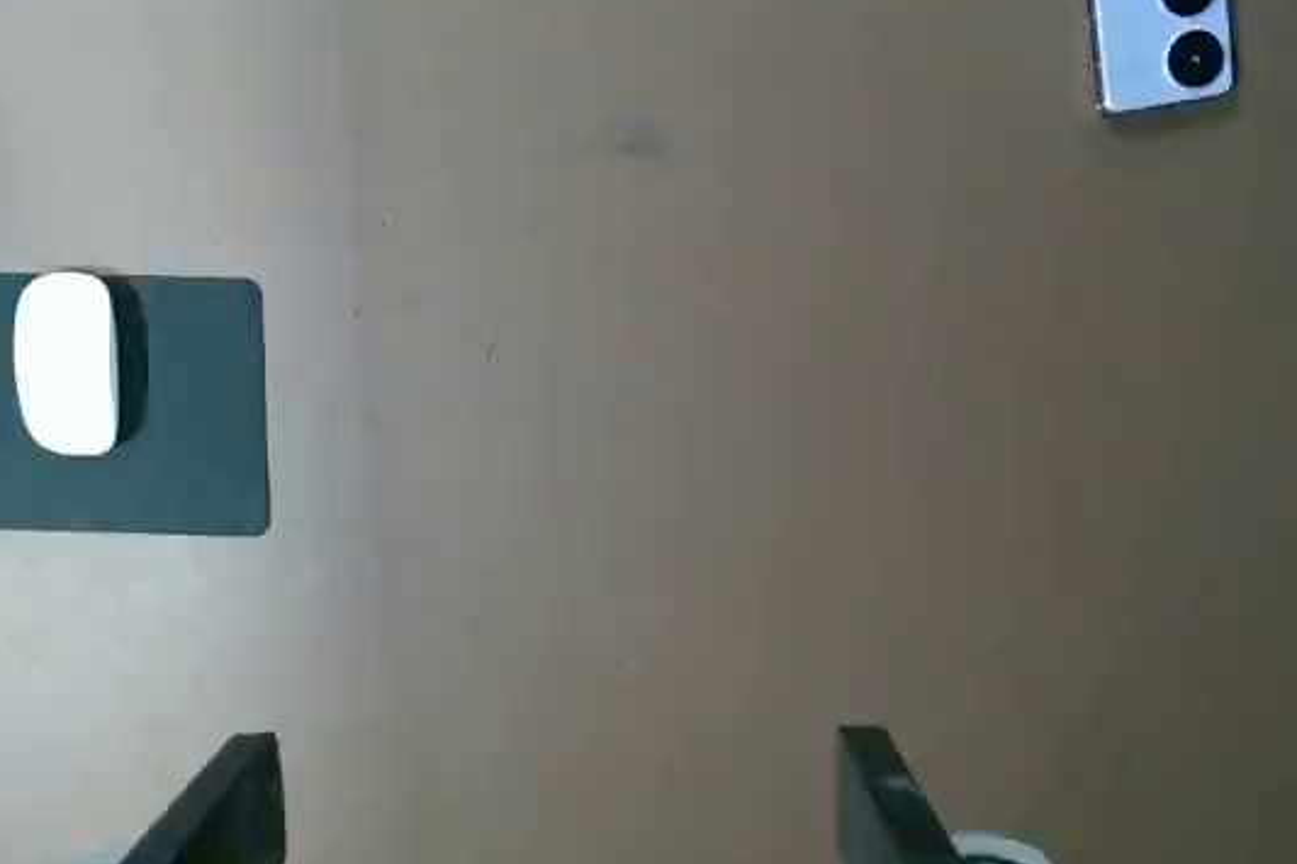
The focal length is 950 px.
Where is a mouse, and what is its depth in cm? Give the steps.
Location: (71, 361)
Edge pixels: (65, 271), (65, 456)
Apparent span = 456 - 271 = 185 px
True span: about 11.4 cm
Distance = focal length * true span / apparent span = 950 * 11.4 / 185 = 58.5 cm
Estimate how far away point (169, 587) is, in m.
0.61
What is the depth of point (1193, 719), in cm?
60.0
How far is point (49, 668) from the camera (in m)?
0.61
